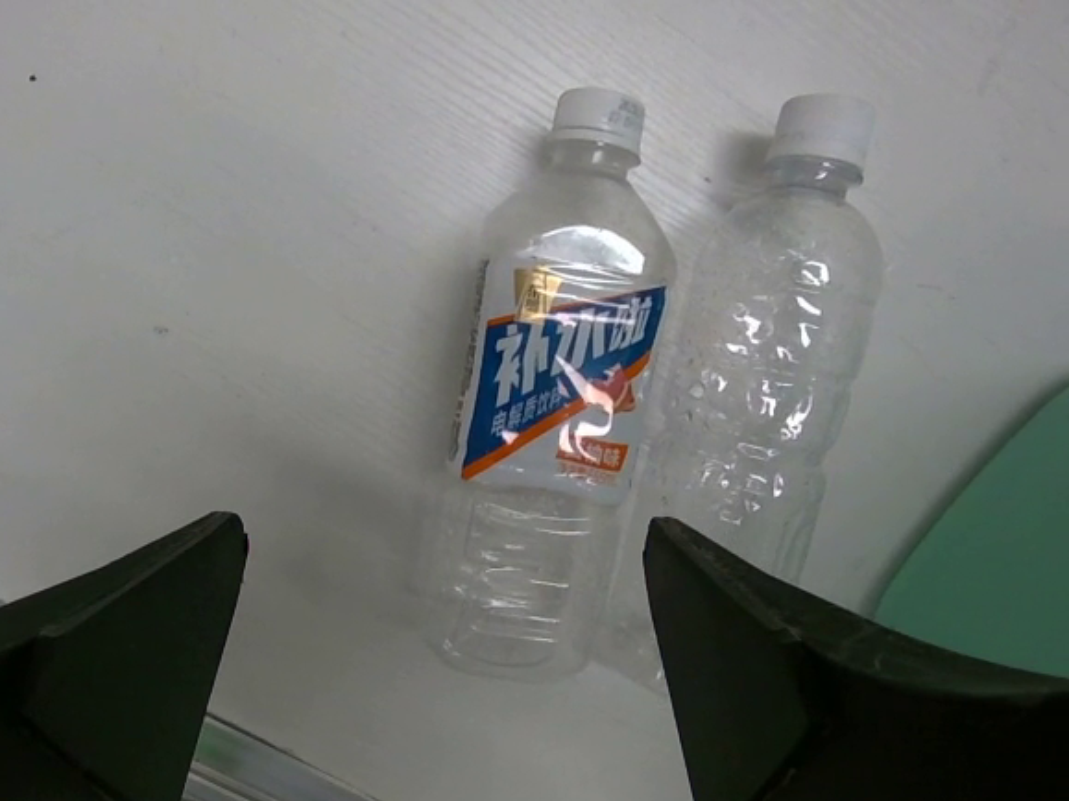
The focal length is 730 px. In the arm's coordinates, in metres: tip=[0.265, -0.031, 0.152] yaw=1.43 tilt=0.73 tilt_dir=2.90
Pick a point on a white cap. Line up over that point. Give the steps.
White cap: at (831, 128)
Spot straight below the gripper: (426, 435)
Error right in the image ≈ 0.130 m
Error up in the image ≈ 0.105 m
Image right, in the arm's axes = (cos(yaw), sin(yaw)) = (cos(1.43), sin(1.43)) = (0.140, 0.990)
Image up, in the arm's axes = (-sin(yaw), cos(yaw)) = (-0.990, 0.140)
Move = error right × image right + error up × image up = 0.130 × (0.140, 0.990) + 0.105 × (-0.990, 0.140) = (-0.086, 0.143) m
Target = tip + move = (0.265, -0.031) + (-0.086, 0.143) = (0.179, 0.112) m
Distance to move = √((-0.086)² + 0.143²) = 0.167 m
Lined up before the move (within 0.02 m)? 0.167 ≥ 0.02, so no
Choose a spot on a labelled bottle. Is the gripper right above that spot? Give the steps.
Labelled bottle: at (580, 266)
Spot straight below the gripper: (426, 435)
Error right in the image ≈ 0.045 m
Error up in the image ≈ 0.060 m
Image right, in the arm's axes = (cos(yaw), sin(yaw)) = (cos(1.43), sin(1.43)) = (0.140, 0.990)
Image up, in the arm's axes = (-sin(yaw), cos(yaw)) = (-0.990, 0.140)
Move = error right × image right + error up × image up = 0.045 × (0.140, 0.990) + 0.060 × (-0.990, 0.140) = (-0.053, 0.053) m
Target = tip + move = (0.265, -0.031) + (-0.053, 0.053) = (0.212, 0.022) m
Distance to move = √((-0.053)² + 0.053²) = 0.075 m
Lined up (within 0.02 m)? 0.075 ≥ 0.02, so no
